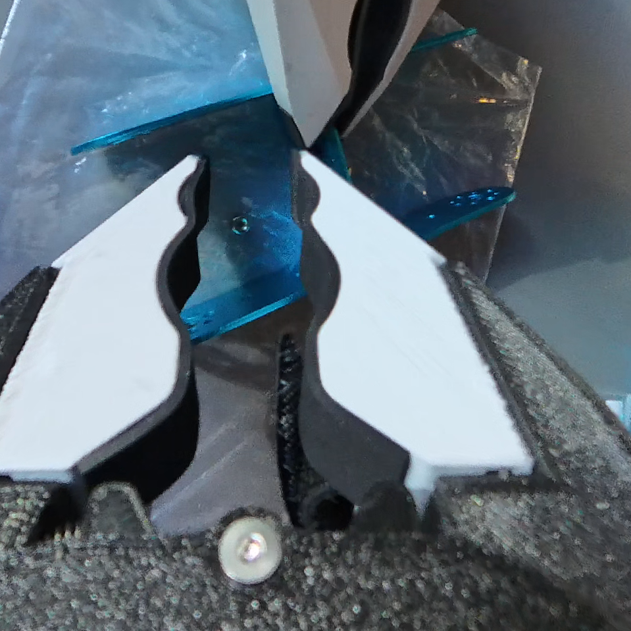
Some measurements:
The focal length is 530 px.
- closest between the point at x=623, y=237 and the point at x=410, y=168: the point at x=410, y=168
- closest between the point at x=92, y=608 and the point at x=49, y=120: the point at x=92, y=608
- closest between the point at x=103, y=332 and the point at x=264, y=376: the point at x=103, y=332
